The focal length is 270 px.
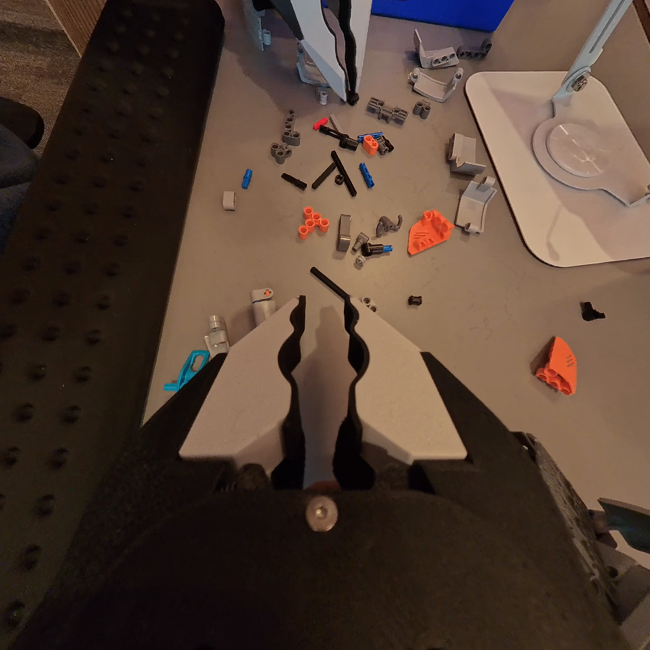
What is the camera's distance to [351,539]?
0.152 ft

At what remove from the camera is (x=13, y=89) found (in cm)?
113.4

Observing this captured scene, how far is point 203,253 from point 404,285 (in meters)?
0.16

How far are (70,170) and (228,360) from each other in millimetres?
210

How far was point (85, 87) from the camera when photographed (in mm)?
208

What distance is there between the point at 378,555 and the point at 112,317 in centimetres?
18.7

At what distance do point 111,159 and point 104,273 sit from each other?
0.291 feet

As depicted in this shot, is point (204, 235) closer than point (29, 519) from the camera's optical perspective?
No

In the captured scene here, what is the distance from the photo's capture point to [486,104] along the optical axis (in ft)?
0.90

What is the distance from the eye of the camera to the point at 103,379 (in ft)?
0.51

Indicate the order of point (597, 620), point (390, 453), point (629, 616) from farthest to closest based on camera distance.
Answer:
point (629, 616) → point (390, 453) → point (597, 620)

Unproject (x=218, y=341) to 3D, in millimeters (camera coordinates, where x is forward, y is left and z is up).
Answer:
(180, 70, -11)

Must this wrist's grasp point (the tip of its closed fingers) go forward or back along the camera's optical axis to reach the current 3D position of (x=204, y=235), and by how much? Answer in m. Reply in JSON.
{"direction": "forward", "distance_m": 0.056}

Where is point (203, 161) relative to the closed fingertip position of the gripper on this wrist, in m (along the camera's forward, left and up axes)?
(0.073, 0.101, 0.120)

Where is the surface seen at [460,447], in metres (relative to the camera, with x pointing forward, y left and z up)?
(0.065, -0.032, -0.029)

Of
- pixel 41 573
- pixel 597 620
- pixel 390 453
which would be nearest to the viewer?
pixel 597 620

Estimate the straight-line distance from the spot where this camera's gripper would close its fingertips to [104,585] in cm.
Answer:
12.8

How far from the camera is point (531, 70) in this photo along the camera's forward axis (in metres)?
0.30

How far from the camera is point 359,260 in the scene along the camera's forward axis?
211 mm

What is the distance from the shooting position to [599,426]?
19.9 cm

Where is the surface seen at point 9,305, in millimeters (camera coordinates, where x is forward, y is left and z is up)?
(160, 185, 11)

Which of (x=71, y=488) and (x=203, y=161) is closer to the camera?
(x=71, y=488)

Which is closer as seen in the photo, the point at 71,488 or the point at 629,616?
the point at 629,616

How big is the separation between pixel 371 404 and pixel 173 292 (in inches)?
6.88

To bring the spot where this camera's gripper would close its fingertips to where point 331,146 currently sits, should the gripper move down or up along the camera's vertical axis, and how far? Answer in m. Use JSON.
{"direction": "up", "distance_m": 0.145}

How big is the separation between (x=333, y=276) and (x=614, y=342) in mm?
232

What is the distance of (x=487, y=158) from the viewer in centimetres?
26.0
